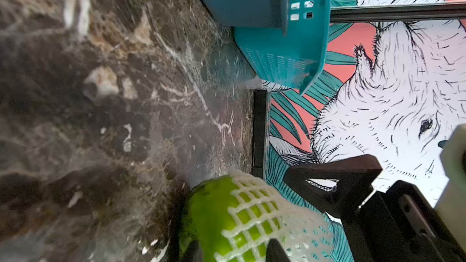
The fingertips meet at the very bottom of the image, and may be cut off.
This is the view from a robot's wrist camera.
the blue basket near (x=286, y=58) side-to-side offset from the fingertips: 6.4 cm to the right
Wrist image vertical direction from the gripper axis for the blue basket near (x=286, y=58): up
